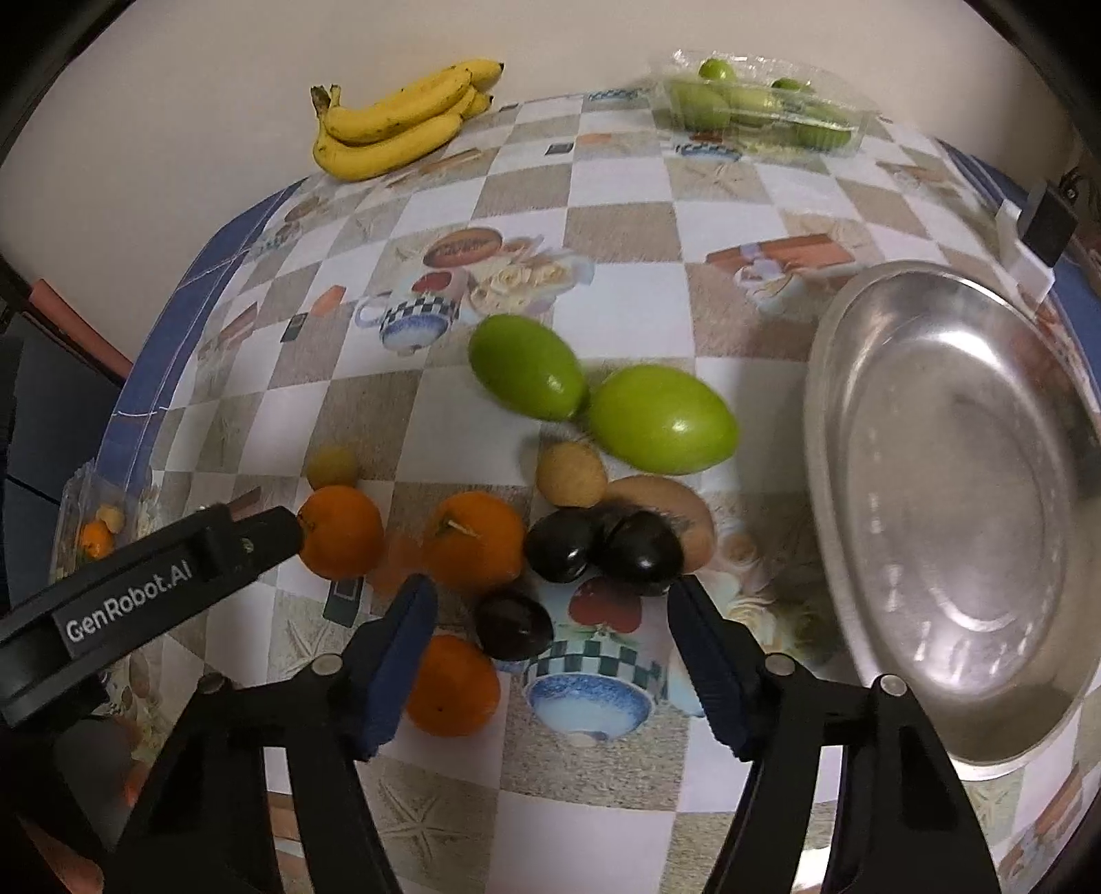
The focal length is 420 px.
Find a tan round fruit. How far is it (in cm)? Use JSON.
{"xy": [571, 476], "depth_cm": 14.4}
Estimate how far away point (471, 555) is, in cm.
13.3
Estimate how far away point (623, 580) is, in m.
0.131
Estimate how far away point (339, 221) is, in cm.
30.1
